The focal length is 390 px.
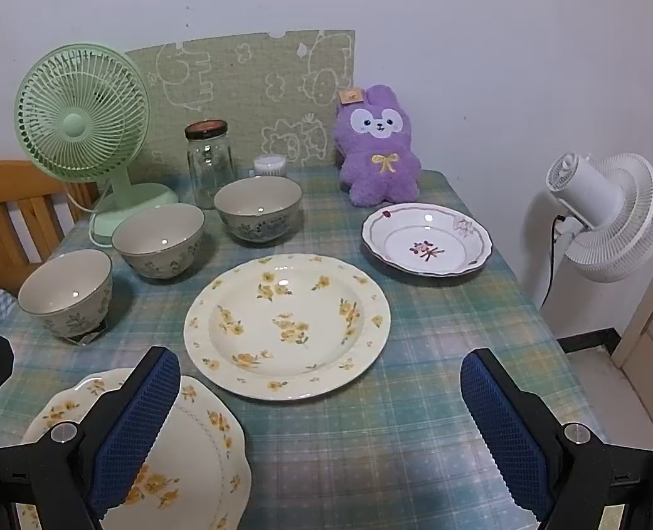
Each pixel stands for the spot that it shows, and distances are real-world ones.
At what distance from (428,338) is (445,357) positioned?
1.20 inches

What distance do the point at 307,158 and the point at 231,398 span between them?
0.524 meters

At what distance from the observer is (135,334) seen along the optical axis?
400 mm

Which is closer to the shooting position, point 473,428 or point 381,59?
point 473,428

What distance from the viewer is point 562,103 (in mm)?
679

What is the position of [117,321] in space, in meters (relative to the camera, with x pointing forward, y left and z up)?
(0.416, 0.251, -0.071)

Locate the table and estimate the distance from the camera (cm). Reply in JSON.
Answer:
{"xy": [384, 475], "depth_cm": 27.4}

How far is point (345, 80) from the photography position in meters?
0.651

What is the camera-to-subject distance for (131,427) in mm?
78

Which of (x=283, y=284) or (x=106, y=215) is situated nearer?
(x=283, y=284)

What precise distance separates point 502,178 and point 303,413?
69.3cm

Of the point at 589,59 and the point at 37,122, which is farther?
the point at 589,59

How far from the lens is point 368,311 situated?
1.256 ft

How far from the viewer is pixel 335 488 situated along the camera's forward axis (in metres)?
0.267

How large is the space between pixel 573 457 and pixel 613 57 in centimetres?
96.1

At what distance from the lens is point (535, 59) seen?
62.4 centimetres

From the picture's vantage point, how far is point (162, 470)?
0.267 metres

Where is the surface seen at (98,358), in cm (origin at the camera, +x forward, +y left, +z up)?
(36.8, 25.3, -10.7)
